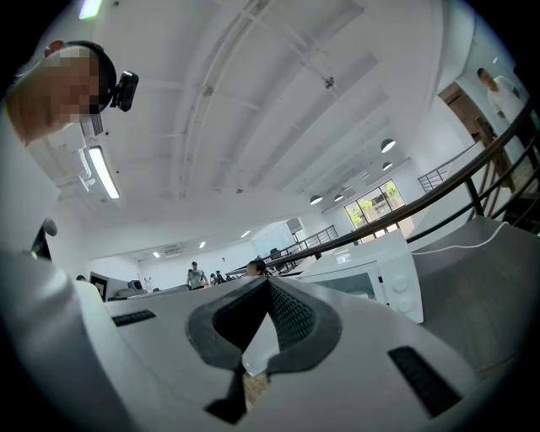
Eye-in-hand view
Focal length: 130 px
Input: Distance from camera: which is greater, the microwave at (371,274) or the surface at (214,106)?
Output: It's the surface at (214,106).
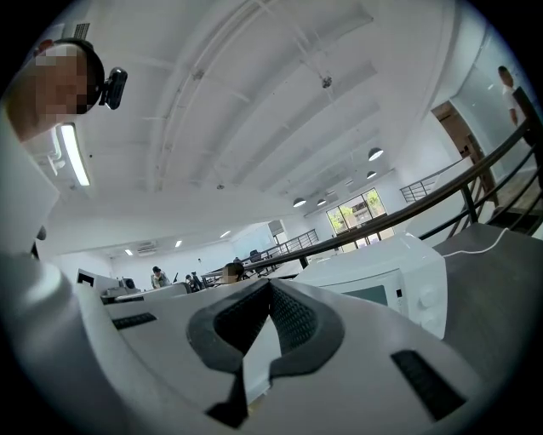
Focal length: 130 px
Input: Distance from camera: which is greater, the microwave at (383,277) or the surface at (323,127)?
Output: It's the surface at (323,127).
